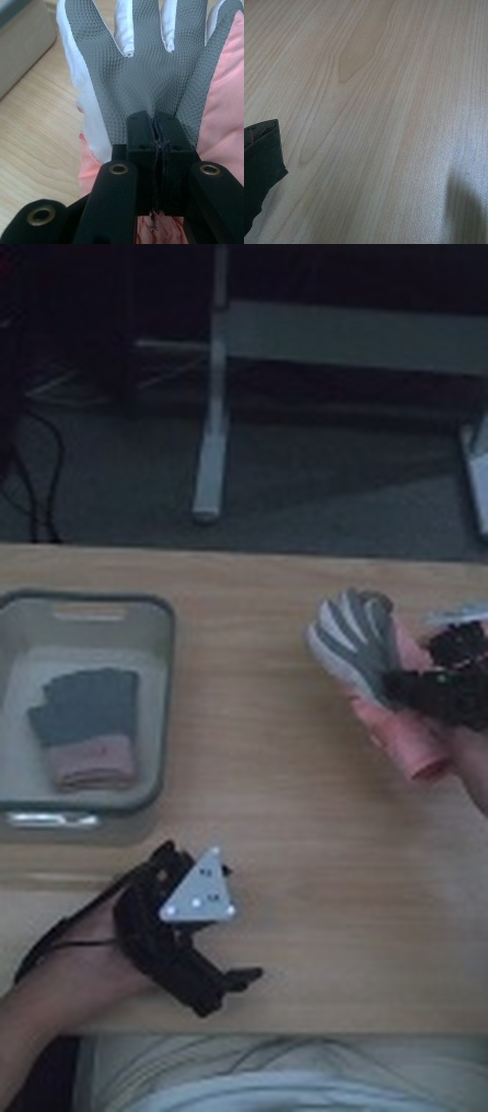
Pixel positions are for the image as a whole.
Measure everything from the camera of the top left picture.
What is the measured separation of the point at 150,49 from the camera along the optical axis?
0.522 ft

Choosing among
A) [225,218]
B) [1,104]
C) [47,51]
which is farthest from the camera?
[47,51]

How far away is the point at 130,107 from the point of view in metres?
0.131

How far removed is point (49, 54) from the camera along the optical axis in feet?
1.067

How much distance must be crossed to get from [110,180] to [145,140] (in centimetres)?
2.3

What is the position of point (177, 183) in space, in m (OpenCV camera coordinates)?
(0.019, 0.021, 0.080)

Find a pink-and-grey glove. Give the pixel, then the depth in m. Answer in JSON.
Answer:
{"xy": [158, 72], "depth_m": 0.148}

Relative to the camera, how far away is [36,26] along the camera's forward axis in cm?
28.9

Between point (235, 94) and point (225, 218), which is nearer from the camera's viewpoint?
point (225, 218)

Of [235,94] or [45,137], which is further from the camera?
[45,137]

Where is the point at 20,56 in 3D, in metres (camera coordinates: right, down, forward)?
(-0.122, -0.079, 0.287)

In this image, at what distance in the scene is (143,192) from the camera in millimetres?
82

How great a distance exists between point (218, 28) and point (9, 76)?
24.1 centimetres

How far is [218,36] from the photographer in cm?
14.5

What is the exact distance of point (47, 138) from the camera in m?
0.262

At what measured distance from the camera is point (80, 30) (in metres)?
0.144

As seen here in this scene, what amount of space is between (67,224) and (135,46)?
0.426ft

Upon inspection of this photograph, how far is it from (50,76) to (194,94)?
22.0cm
